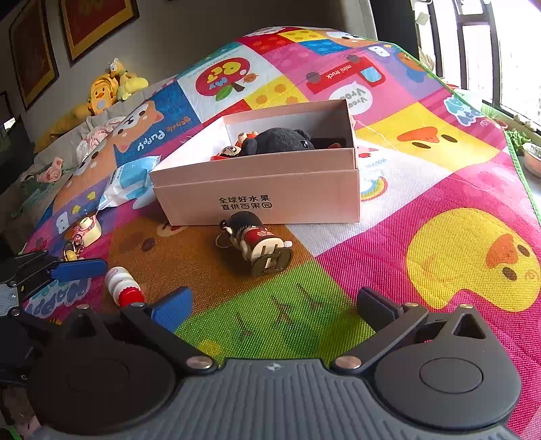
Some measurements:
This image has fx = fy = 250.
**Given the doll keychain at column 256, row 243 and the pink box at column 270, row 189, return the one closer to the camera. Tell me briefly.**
The doll keychain is nearer.

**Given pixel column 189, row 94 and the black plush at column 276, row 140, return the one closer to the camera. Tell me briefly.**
The black plush at column 276, row 140 is nearer.

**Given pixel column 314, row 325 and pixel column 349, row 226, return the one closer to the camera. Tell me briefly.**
Pixel column 314, row 325 is nearer.

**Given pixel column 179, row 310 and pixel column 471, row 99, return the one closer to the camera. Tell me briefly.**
Pixel column 179, row 310 is nearer.

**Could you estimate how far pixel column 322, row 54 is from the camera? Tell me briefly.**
I'd say 44.2 centimeters.

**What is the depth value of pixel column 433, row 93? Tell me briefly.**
It's roughly 39.3 centimeters from the lens.

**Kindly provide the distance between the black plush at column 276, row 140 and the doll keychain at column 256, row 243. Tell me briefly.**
It comes to 9.0 centimeters.

